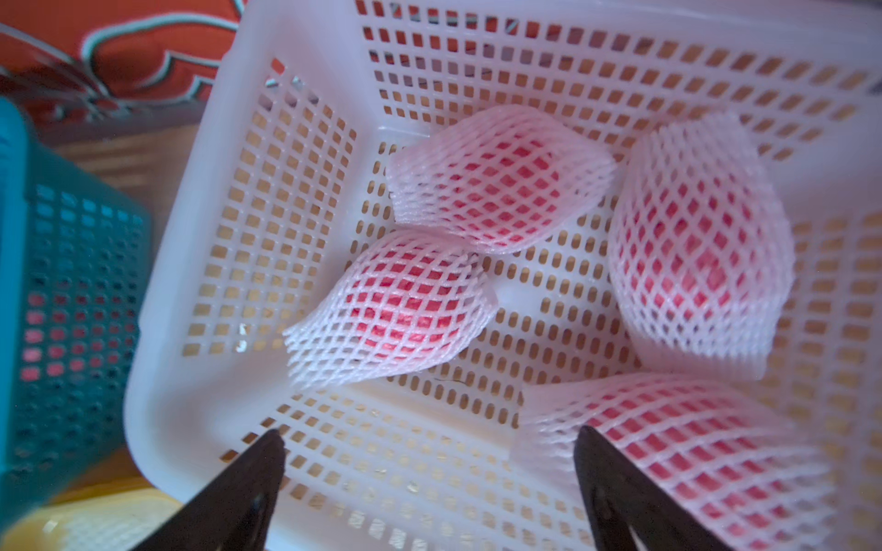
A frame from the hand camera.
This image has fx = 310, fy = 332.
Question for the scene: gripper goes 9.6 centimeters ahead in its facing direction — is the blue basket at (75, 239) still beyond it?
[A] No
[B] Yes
[B]
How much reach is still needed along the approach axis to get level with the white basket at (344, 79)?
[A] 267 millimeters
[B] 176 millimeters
[B]
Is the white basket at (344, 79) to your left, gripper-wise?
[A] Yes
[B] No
[A]
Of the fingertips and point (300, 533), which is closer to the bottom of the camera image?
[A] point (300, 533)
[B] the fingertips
[A]
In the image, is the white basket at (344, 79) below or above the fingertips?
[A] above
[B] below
[A]
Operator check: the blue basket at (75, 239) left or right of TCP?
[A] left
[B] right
[A]
